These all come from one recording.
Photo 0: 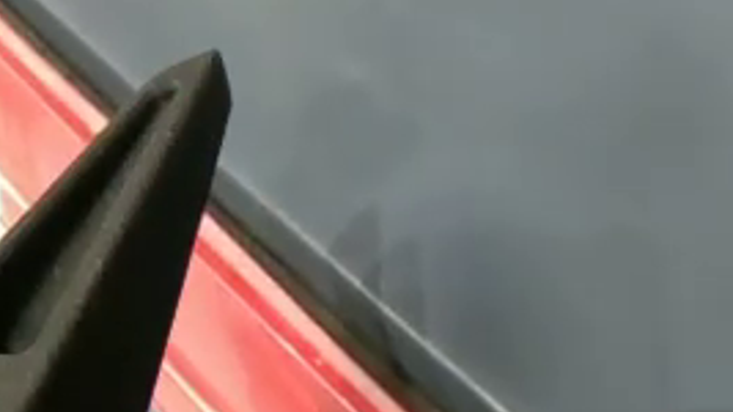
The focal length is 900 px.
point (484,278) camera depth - 19.0 cm
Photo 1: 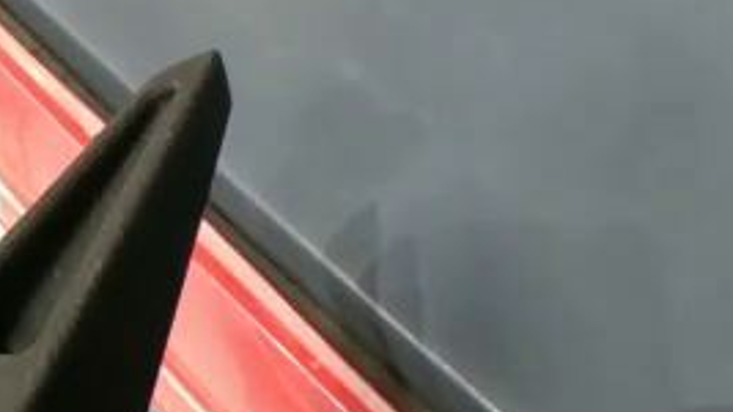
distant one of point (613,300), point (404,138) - Point (404,138)
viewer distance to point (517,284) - 18.7 cm
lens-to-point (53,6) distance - 25.8 cm
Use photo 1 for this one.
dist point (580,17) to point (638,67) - 2.3 cm
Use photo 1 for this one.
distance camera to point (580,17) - 23.0 cm
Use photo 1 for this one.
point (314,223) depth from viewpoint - 20.5 cm
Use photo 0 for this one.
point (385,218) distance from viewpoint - 20.3 cm
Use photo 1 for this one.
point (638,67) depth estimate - 21.7 cm
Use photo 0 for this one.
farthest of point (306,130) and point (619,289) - Point (306,130)
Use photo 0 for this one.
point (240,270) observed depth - 20.4 cm
